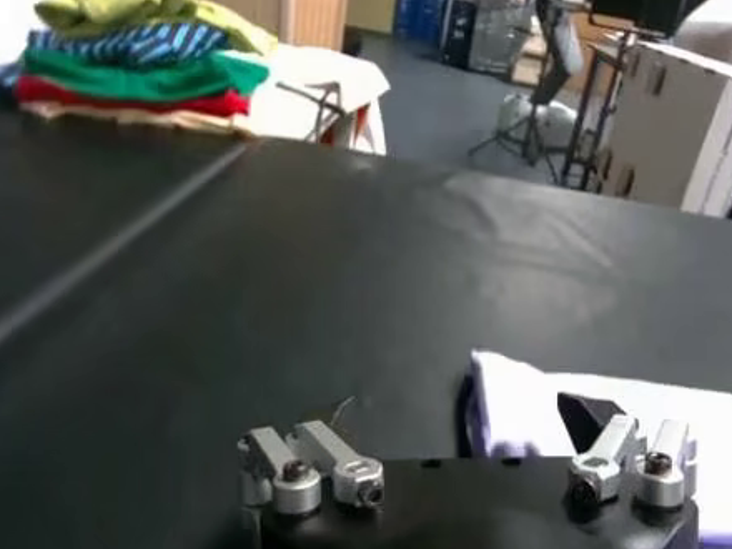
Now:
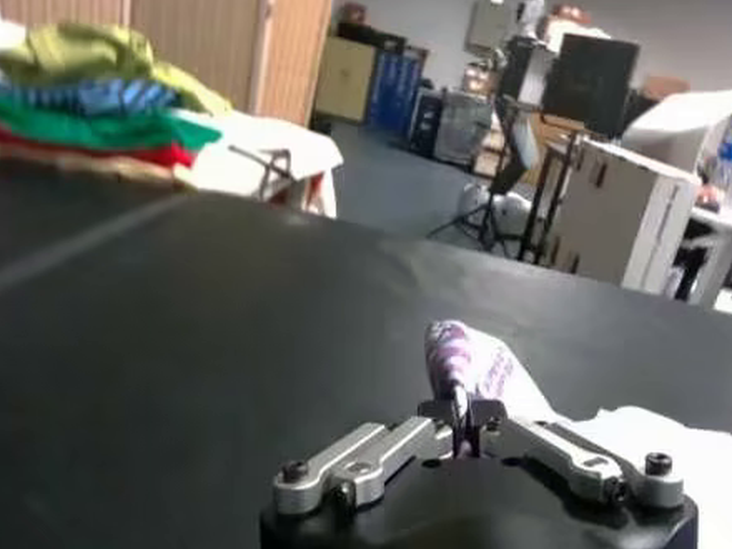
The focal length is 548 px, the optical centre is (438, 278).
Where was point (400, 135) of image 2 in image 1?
[431, 45]
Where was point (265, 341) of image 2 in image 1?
[361, 306]
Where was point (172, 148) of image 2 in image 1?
[228, 95]
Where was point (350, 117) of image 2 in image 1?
[378, 30]
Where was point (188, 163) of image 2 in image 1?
[245, 110]
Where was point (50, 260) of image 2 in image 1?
[138, 231]
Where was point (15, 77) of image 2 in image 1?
[64, 31]
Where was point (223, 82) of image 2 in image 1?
[253, 5]
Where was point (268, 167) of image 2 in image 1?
[321, 104]
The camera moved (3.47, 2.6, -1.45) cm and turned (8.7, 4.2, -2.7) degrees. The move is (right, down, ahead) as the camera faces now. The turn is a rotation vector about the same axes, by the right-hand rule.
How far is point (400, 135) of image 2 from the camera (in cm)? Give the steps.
In image 1: (431, 45)
Lens distortion: small
With the camera's turn undone = (431, 45) rotated by (-8.7, -4.2, 2.7) degrees = (401, 136)
Parallax in x = 401 − 400 = 1 px, too small to triangulate
Depth by eye ≈ 663.1 cm
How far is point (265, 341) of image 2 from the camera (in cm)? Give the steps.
In image 1: (361, 306)
Lens distortion: small
With the camera's turn undone = (361, 306) rotated by (-8.7, -4.2, 2.7) degrees = (314, 387)
Parallax in x = 314 − 265 = 49 px
Pixels from centre = 314 − 438 = -124 px
Depth = (focal length × move right − pixels from centre × move ahead) / parallax = (548 × 3.47 − (-124) × (-1.45)) / 49 = (1901.56 − 179.8) / 49 = 1721.76 / 49 = 35.1 cm
